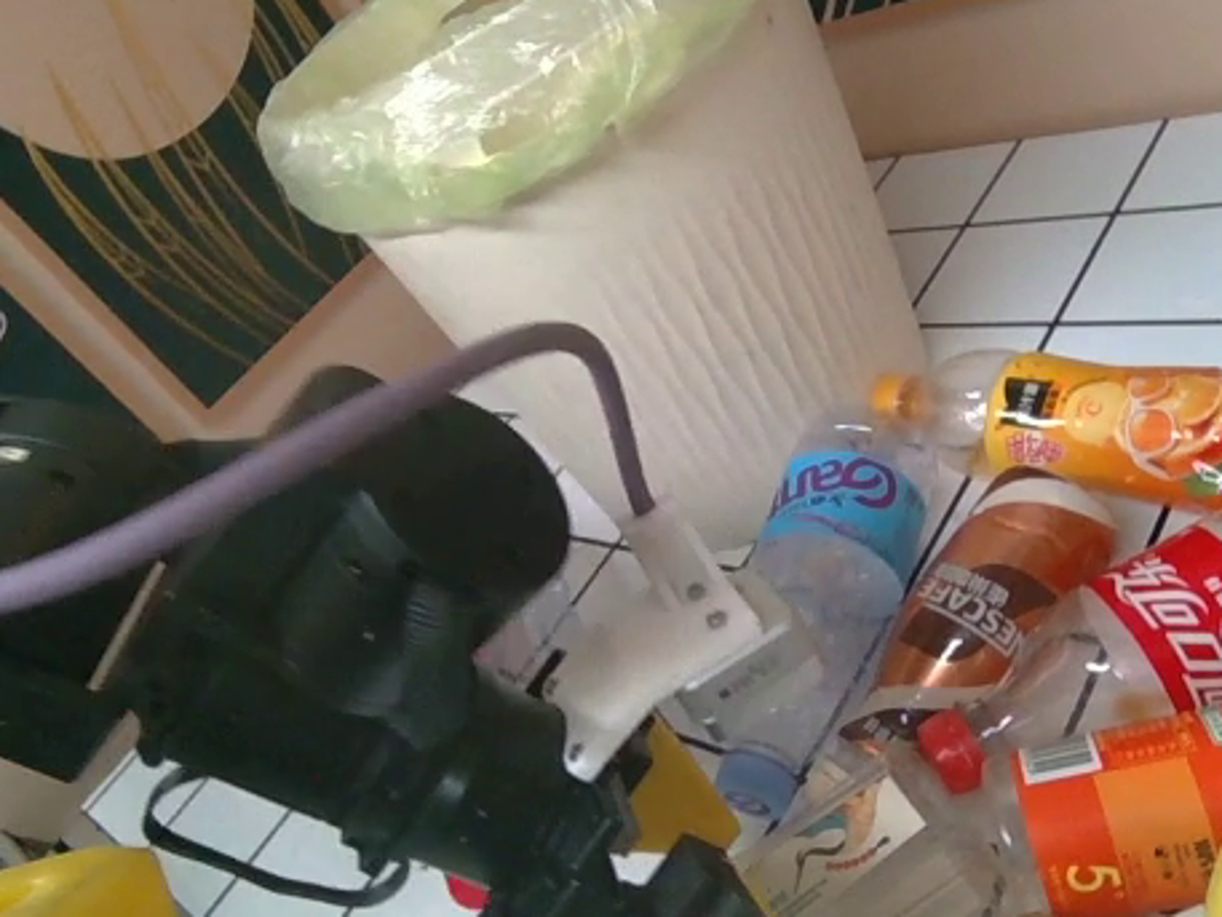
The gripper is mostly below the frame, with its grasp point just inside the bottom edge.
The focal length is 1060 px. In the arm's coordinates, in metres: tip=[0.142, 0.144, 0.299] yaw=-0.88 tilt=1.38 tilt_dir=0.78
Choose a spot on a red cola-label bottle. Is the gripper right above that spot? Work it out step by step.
Red cola-label bottle: pixel (1212, 616)
Spot straight below the gripper: below the picture
Error right in the picture: about 0.086 m
Error up in the picture: about 0.201 m
Picture right, in the arm's axes = (cos(yaw), sin(yaw)) = (cos(-0.88), sin(-0.88)) = (0.637, -0.771)
Picture up, in the arm's axes = (-sin(yaw), cos(yaw)) = (0.771, 0.637)
Move = error right * picture right + error up * picture up = 0.086 * (0.637, -0.771) + 0.201 * (0.771, 0.637) = (0.210, 0.062) m
Goal = tip + move = (0.142, 0.144) + (0.210, 0.062) = (0.352, 0.206) m
Length of the move = sqrt(0.210^2 + 0.062^2) = 0.219 m
Lined up (within 0.02 m)? 0.219 >= 0.02, so no
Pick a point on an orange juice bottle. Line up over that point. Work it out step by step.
Orange juice bottle: pixel (1145, 429)
Spot straight below the gripper: below the picture
Error right in the picture: about 0.100 m
Error up in the picture: about 0.303 m
Picture right, in the arm's axes = (cos(yaw), sin(yaw)) = (cos(-0.88), sin(-0.88)) = (0.637, -0.771)
Picture up, in the arm's axes = (-sin(yaw), cos(yaw)) = (0.771, 0.637)
Move = error right * picture right + error up * picture up = 0.100 * (0.637, -0.771) + 0.303 * (0.771, 0.637) = (0.297, 0.116) m
Goal = tip + move = (0.142, 0.144) + (0.297, 0.116) = (0.439, 0.260) m
Length of the move = sqrt(0.297^2 + 0.116^2) = 0.319 m
Lined up before moving (within 0.02 m)? 0.319 >= 0.02, so no
